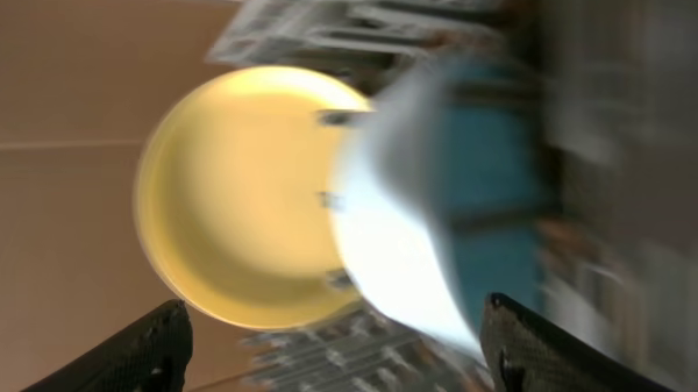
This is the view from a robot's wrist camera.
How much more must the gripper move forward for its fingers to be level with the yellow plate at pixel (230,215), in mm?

171 millimetres

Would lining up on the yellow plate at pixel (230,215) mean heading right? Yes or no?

no

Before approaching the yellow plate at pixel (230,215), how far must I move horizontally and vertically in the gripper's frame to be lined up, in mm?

left: 72 millimetres; down: 73 millimetres

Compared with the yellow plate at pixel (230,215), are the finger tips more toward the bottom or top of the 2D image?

bottom

